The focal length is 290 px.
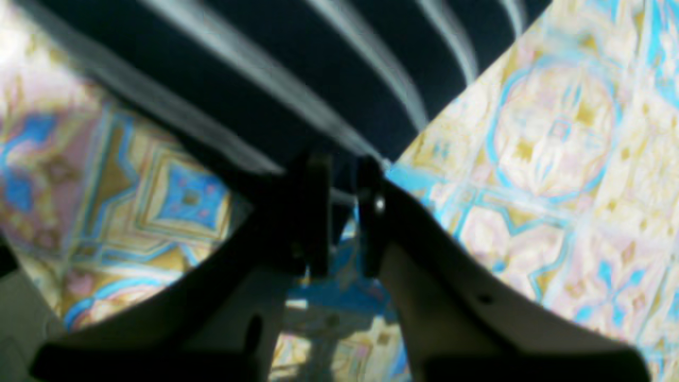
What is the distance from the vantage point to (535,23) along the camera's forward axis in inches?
5.93

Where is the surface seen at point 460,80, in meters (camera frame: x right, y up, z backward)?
(0.058, 0.053, -0.140)

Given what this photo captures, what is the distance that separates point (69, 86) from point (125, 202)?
0.053m

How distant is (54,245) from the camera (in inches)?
5.09

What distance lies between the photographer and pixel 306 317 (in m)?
0.154

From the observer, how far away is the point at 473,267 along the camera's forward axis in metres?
0.066

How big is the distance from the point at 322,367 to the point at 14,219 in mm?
162

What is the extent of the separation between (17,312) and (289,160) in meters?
1.225

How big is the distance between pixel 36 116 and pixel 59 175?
0.026m

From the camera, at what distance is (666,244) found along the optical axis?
191 millimetres

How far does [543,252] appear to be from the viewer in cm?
17.7

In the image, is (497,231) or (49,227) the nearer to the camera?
(49,227)

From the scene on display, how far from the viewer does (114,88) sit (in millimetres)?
123

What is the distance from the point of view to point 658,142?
0.177 metres

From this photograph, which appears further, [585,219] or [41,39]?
[585,219]

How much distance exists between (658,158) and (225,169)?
10.04 inches

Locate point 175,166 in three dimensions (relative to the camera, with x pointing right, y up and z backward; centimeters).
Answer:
(-7.5, 1.1, -13.2)

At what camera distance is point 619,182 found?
0.177 metres

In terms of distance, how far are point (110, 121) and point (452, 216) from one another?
0.173m

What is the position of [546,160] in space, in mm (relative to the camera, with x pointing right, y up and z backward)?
(118, 18, -165)
